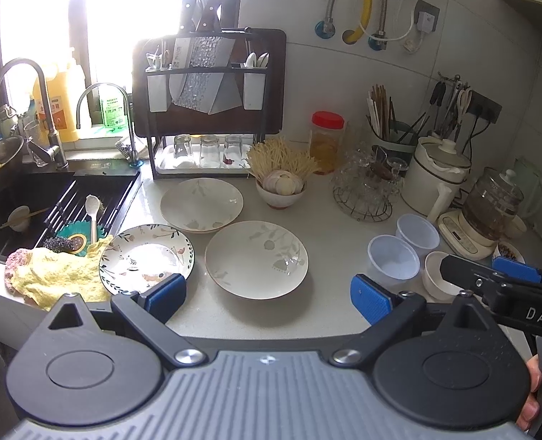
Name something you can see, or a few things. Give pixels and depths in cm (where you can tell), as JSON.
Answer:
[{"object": "patterned plate", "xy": [146, 257], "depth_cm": 47.4}, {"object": "dish rack", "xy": [193, 69], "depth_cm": 50.2}, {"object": "sink", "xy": [37, 201]}, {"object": "cream leaf plate", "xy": [257, 258], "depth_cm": 51.0}, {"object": "white bowl", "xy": [435, 275]}]

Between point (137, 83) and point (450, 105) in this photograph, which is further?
point (450, 105)

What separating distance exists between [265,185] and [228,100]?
22.8 cm

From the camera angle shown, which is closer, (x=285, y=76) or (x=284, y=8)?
(x=284, y=8)

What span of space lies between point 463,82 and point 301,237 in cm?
80.6

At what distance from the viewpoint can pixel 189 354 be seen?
6.1cm

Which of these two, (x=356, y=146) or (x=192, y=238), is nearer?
(x=192, y=238)

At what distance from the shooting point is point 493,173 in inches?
20.52

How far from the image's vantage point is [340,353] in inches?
2.44

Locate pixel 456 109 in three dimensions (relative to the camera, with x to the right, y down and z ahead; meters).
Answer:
(0.572, -0.337, 0.630)

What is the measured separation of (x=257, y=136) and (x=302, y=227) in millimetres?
265

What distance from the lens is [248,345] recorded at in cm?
38.2

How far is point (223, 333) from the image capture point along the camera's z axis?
39.1 centimetres

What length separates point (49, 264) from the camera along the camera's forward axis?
40.1 centimetres

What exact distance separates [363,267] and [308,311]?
16.5 cm

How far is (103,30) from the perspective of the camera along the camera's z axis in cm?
59.0

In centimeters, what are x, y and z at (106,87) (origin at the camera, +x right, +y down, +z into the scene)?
(-53.3, -42.7, 67.4)

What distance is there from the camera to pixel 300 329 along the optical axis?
416mm
